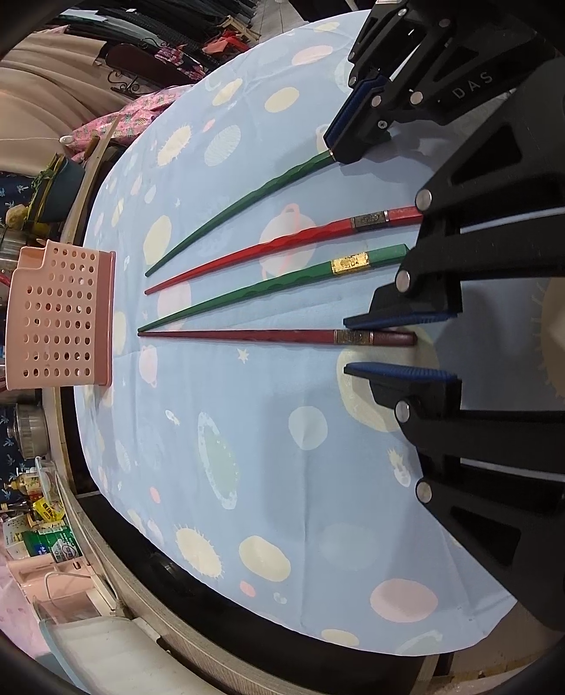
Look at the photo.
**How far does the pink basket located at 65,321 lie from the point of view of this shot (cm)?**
24.2 cm

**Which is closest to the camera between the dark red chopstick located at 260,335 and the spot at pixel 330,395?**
The spot at pixel 330,395

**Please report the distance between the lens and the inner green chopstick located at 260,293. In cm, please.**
16.0 cm

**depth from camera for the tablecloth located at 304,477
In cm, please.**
14.2 cm

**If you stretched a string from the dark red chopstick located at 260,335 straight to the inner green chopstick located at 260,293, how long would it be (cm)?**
2.6 cm

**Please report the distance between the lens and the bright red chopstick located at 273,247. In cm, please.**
15.5 cm

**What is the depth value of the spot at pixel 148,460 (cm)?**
23.6 cm

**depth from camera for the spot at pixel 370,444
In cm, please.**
12.3 cm

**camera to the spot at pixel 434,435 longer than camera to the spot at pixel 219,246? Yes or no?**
No

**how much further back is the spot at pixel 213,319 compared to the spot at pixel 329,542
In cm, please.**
5.4 cm

